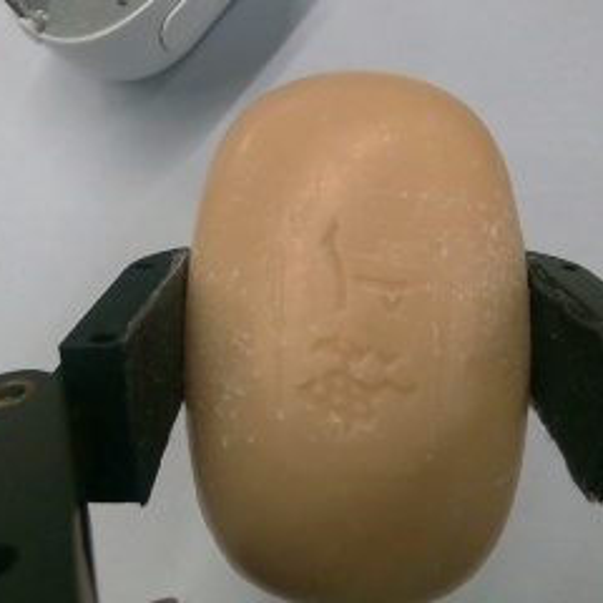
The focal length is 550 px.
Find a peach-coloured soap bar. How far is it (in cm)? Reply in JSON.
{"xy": [358, 353], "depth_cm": 8.2}
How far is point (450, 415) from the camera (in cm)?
8.3
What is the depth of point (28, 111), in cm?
24.6
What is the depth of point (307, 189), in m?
0.087
